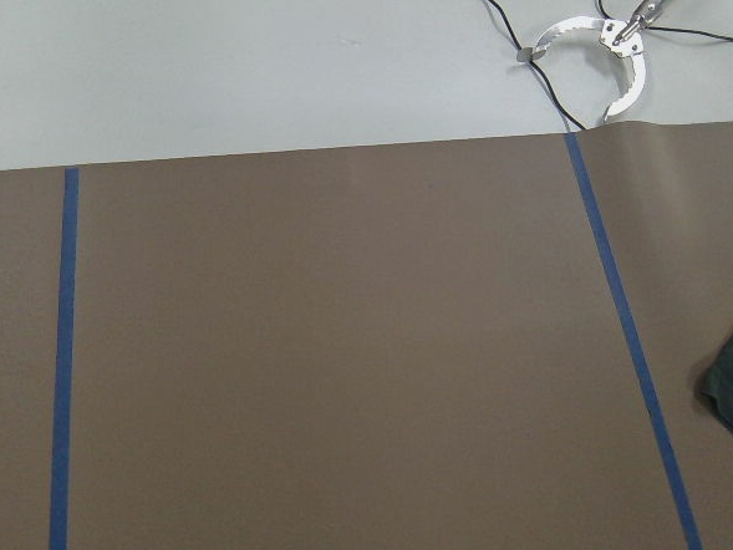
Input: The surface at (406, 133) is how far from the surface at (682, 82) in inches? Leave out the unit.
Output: 13.4
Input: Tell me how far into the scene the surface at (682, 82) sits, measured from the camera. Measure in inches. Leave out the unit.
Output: 26.2
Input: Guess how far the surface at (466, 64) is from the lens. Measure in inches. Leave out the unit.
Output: 25.3
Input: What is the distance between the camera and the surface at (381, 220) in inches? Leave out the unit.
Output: 17.7
